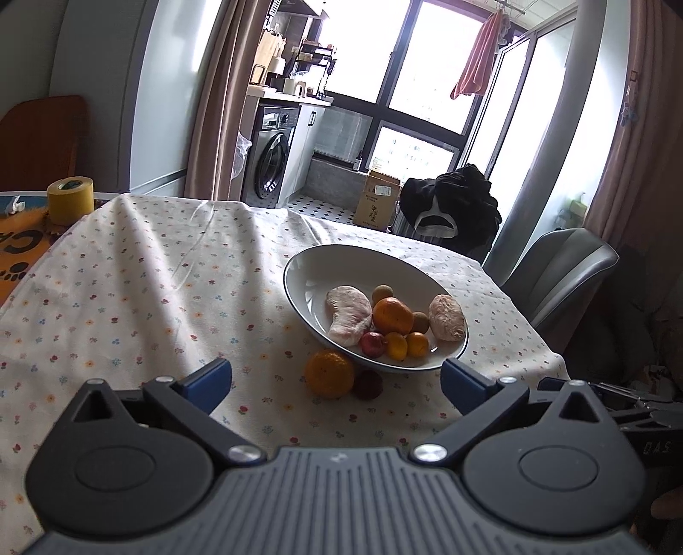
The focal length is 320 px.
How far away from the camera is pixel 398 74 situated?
230.8 cm

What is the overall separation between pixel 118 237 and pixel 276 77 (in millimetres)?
2056

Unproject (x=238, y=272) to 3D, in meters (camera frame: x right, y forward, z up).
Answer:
(-0.114, 0.357, 0.014)

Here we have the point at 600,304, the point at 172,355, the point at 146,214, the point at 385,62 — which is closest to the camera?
the point at 172,355

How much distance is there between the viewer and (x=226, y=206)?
1.651ft

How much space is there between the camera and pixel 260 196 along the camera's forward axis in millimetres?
1886

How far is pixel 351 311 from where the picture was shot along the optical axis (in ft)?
1.048

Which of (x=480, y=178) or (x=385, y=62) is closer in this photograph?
(x=480, y=178)

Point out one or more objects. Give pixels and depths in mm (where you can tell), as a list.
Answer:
- grey chair [559,273]: 1013 mm
- orange mat [21,243]
- white bowl [325,269]: 376 mm
- yellow tape roll [71,200]: 318 mm
- dark red fruit [368,384]: 259 mm

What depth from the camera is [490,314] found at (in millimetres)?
447

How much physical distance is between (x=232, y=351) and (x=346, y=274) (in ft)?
0.591

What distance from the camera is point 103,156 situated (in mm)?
727

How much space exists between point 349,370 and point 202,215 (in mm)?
350

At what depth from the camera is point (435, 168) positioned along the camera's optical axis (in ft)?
8.865

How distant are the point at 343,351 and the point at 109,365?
195mm

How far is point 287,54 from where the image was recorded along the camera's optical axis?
2264mm

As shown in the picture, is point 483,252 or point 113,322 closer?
point 113,322

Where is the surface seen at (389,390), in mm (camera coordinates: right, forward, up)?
(48, 277, -97)
